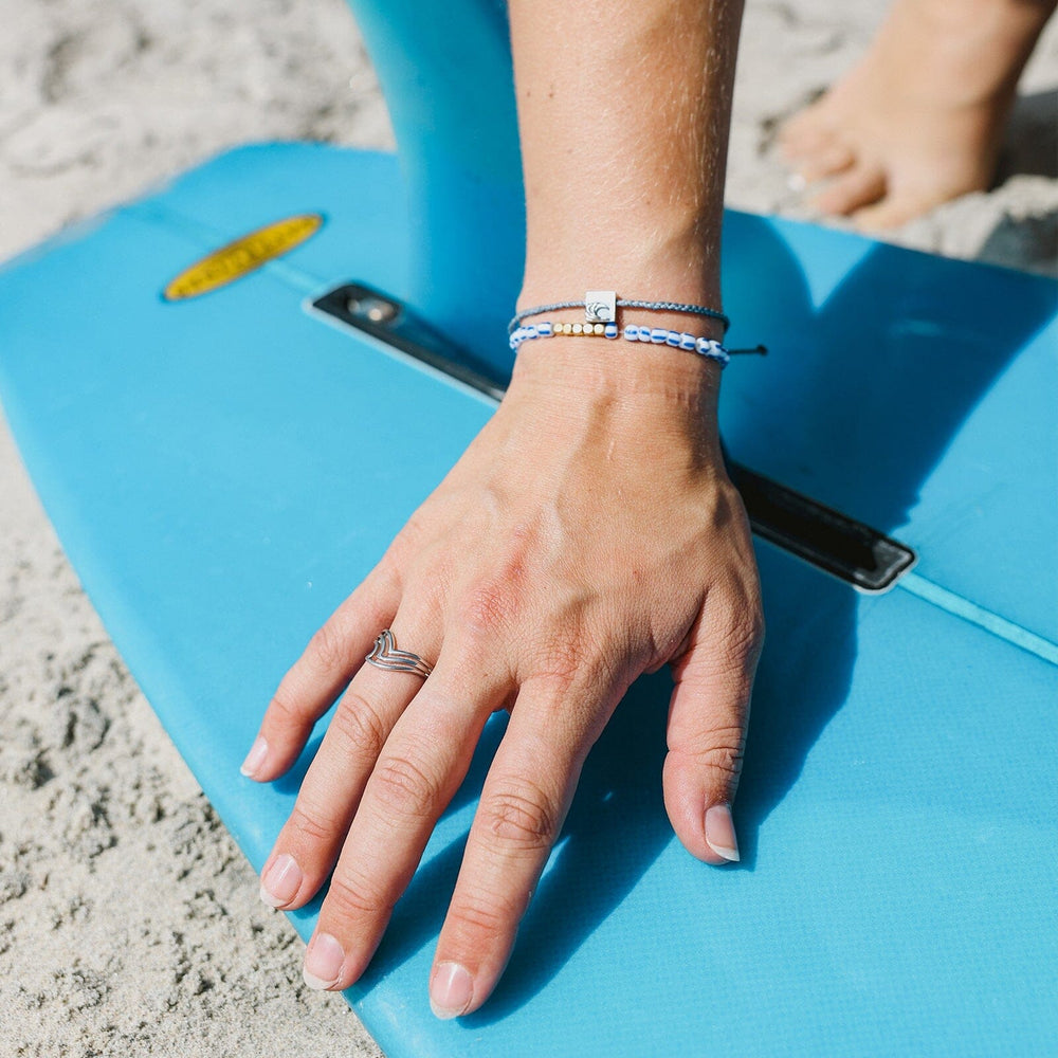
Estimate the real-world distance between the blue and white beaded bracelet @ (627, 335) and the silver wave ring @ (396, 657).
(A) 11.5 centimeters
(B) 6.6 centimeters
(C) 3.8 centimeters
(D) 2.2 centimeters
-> A
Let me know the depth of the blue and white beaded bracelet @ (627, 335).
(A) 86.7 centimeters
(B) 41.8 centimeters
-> B
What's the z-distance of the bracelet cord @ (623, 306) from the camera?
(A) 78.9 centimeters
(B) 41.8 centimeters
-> B
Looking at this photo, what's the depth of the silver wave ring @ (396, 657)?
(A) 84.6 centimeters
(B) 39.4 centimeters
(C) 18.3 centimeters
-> B
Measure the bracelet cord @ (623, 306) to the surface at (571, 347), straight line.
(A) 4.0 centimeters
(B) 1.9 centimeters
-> B
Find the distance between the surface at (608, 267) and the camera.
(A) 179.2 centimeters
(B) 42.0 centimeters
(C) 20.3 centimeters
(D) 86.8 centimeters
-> B
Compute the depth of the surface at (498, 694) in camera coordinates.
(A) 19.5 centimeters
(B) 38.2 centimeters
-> B
